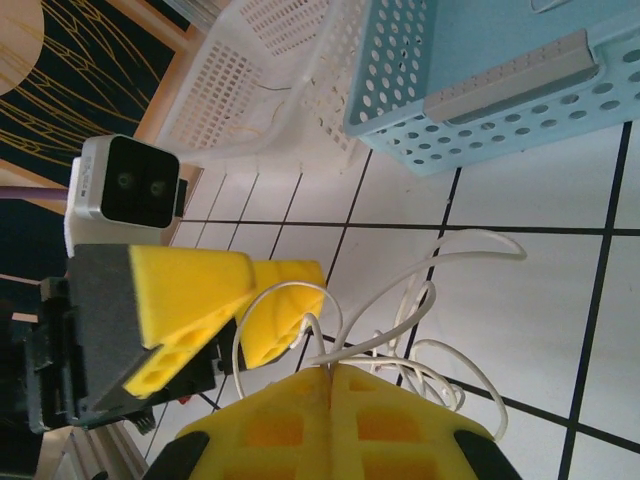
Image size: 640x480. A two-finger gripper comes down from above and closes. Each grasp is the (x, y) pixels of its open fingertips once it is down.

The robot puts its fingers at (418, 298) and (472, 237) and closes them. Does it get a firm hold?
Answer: No

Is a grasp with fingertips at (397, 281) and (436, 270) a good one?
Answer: No

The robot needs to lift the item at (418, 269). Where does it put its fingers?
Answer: [[413, 256], [419, 297]]

